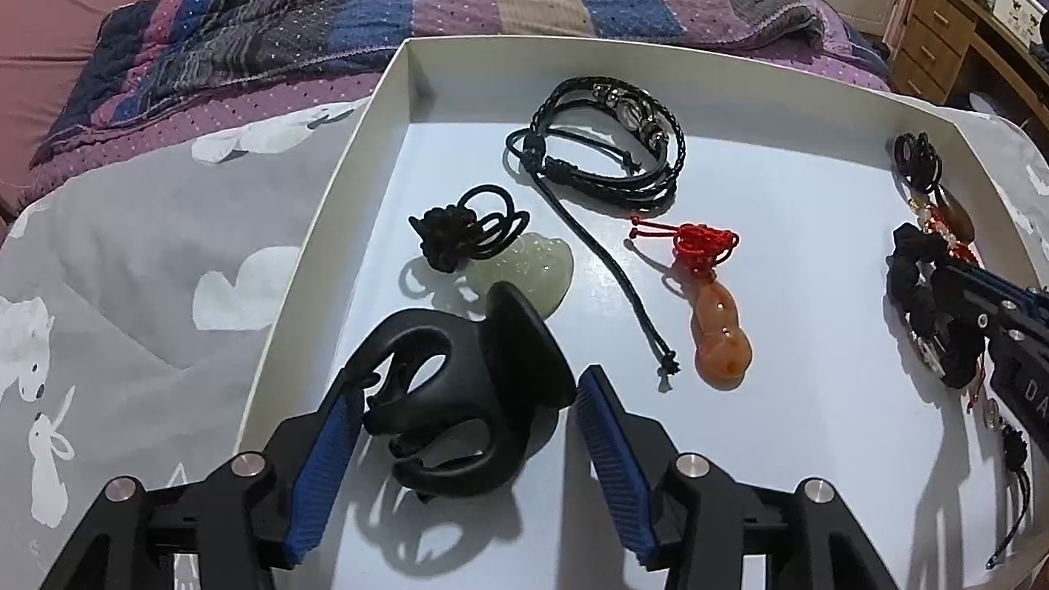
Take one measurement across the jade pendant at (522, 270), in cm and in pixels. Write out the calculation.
Physical size ≈ 3.2 cm
Edges: (478, 261), (571, 282)
Size in the image = √((571 − 478)² + (282 − 261)²) = 95 px
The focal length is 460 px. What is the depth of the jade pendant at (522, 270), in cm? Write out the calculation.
Distance from the camera = focal length × physical size / size in the image = 460 × 3.2 / 95 = 15.5 cm
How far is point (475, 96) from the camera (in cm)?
20.7
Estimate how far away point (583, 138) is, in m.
0.190
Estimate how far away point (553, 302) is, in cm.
14.5
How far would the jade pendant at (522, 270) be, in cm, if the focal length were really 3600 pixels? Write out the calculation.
Distance from the camera = focal length × physical size / size in the image = 3600 × 3.2 / 95 = 121.3 cm
